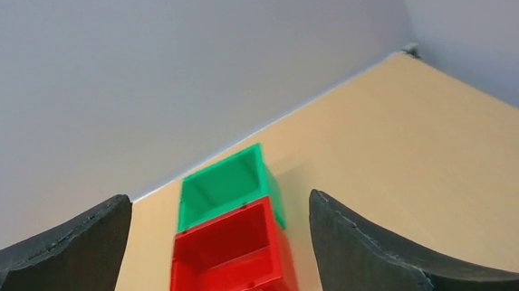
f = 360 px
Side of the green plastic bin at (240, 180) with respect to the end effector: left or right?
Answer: Right
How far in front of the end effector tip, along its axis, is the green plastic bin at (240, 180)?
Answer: 255 mm
